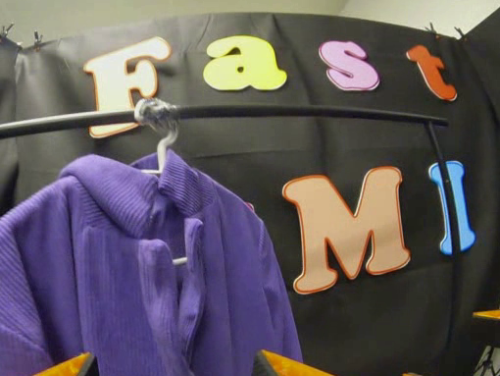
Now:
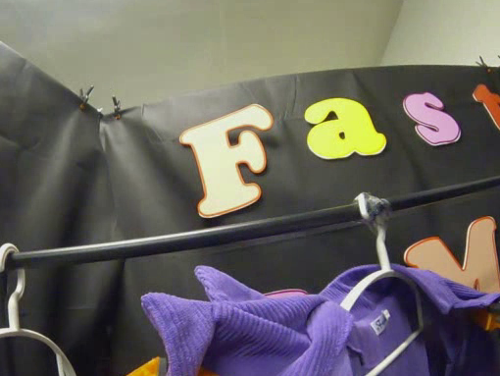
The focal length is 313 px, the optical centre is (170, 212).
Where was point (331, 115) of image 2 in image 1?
[234, 50]
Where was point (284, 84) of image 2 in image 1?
[197, 22]
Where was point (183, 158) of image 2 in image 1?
[85, 85]
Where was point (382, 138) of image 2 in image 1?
[283, 76]
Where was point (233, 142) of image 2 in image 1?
[130, 70]
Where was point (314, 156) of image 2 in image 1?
[207, 86]
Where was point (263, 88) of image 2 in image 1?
[175, 25]
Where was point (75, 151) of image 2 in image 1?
out of view
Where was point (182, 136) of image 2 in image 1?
[86, 65]
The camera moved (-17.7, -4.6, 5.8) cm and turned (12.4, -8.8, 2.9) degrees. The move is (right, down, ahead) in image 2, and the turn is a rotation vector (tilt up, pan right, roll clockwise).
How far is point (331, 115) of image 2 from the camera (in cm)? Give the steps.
In image 1: (234, 50)
Lens distortion: too large to triangulate
Depth by eye: about 78.8 cm
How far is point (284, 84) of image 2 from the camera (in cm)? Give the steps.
In image 1: (197, 22)
Lens distortion: too large to triangulate
Depth by eye: about 90.5 cm
